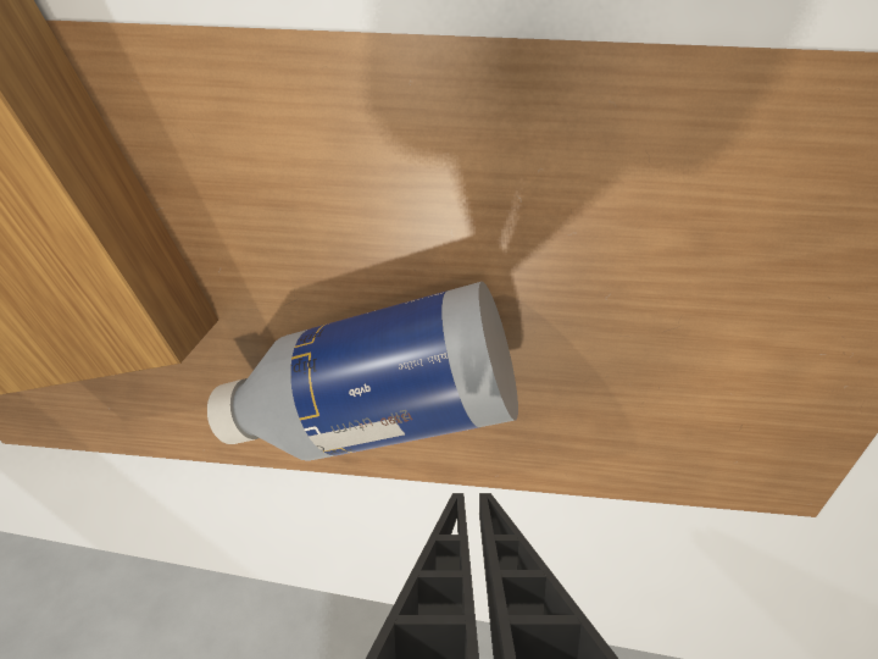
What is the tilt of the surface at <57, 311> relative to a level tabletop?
0 degrees
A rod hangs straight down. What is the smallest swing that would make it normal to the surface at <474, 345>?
42 degrees
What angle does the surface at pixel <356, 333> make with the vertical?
13 degrees
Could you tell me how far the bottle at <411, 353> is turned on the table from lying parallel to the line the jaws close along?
20 degrees
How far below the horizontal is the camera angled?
56 degrees
